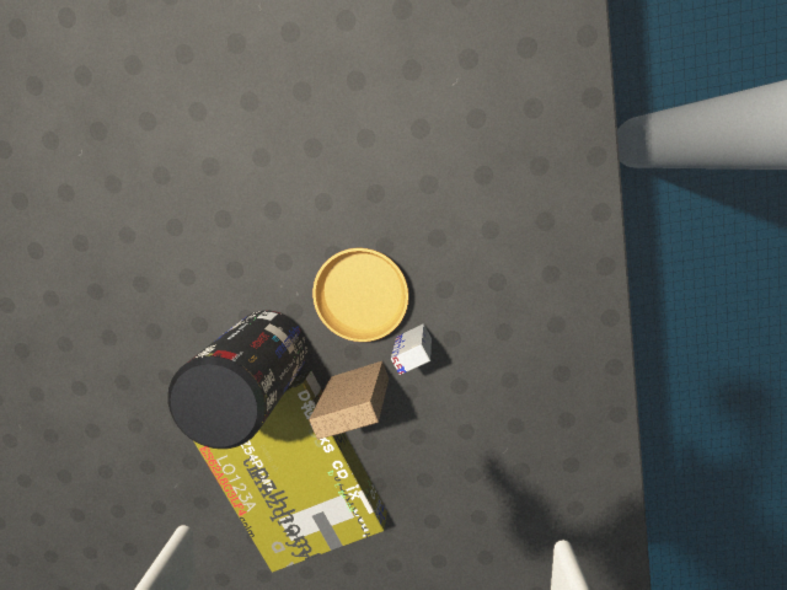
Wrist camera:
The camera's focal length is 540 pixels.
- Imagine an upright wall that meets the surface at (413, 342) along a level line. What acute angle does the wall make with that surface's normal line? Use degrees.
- 89°.
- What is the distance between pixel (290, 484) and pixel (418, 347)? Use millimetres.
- 178 mm.
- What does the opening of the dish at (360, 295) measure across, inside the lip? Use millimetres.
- 73 mm.
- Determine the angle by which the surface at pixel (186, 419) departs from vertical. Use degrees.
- 89°.
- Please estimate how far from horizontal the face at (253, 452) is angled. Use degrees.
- 0°.
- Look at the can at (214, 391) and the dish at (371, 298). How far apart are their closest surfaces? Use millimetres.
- 24 mm.
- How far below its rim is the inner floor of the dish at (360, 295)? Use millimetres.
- 14 mm.
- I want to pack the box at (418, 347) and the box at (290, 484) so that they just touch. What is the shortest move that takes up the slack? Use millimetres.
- 81 mm.
